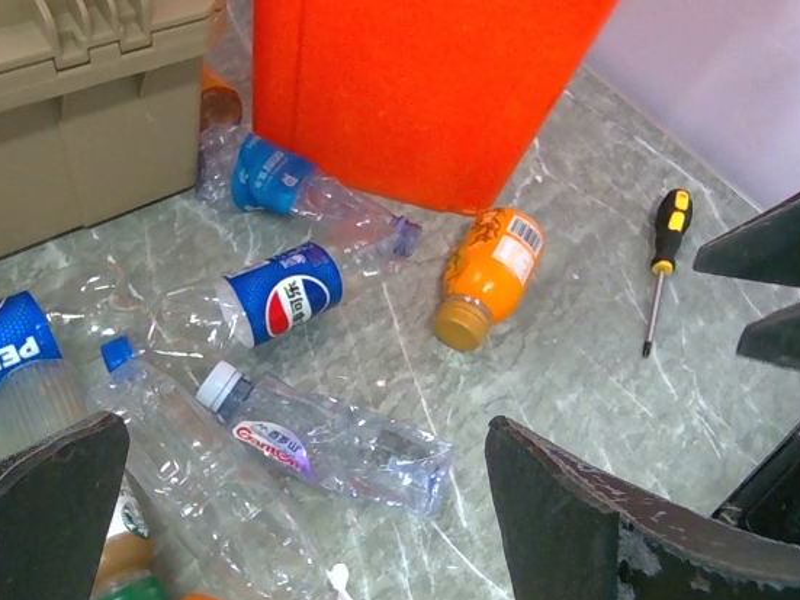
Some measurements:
From the camera, which is not to the left of the other, the Pepsi bottle at [285, 292] or the small orange juice bottle at [492, 266]? Return JSON. -> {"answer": "the small orange juice bottle"}
If the Pepsi bottle at [285, 292] started tipping sideways toward the small orange juice bottle at [492, 266], which side of the Pepsi bottle at [285, 292], right or left as the camera sees it, would need a brace? Return JSON. -> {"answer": "right"}
